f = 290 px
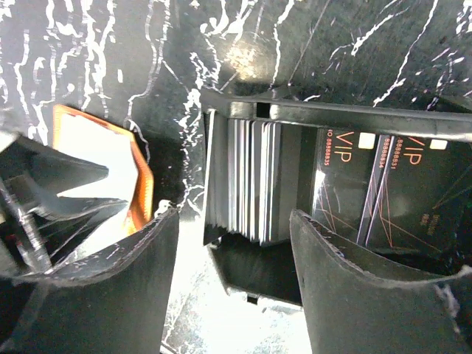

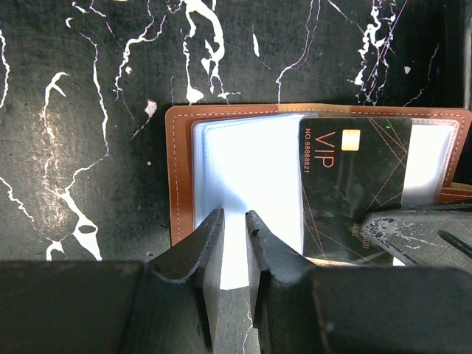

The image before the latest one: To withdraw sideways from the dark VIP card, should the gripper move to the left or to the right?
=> Left
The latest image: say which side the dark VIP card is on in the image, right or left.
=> Right
